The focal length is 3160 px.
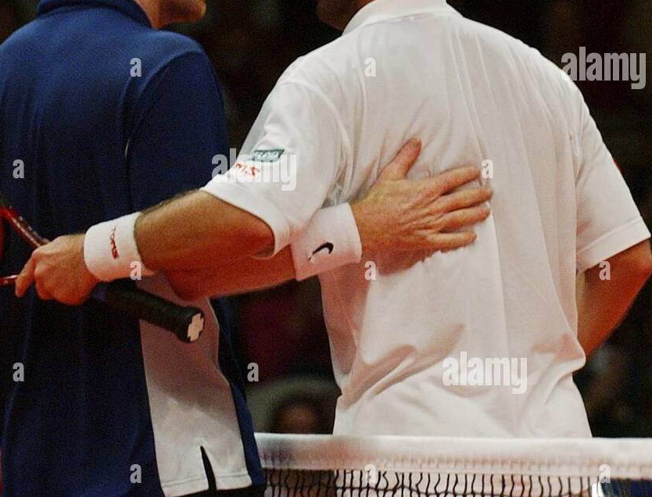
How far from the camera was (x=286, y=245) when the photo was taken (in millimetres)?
4903

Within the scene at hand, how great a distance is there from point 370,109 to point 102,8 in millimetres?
486

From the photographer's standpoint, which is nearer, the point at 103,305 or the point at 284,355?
the point at 103,305

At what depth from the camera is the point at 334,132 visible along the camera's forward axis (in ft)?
16.0

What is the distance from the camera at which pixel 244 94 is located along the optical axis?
1029 cm

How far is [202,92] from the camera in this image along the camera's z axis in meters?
4.81

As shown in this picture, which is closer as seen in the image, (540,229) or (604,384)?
(540,229)

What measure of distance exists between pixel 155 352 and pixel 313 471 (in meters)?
0.49

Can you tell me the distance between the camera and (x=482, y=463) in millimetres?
4906

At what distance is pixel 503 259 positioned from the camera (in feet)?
16.4

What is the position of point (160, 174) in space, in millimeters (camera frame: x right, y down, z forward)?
(-248, -111, 4745)

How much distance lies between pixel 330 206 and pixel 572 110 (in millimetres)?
466

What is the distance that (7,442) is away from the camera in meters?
4.97

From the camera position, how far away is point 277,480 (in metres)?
5.32

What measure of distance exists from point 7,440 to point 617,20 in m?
6.31

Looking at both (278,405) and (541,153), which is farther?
(278,405)

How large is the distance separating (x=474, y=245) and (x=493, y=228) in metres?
0.05

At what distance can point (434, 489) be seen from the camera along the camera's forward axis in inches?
194

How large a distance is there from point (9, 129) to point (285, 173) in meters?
0.50

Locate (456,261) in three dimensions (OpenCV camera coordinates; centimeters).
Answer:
(20, 2, 494)

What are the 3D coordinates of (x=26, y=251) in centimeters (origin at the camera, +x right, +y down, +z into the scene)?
(-48, 0, 502)
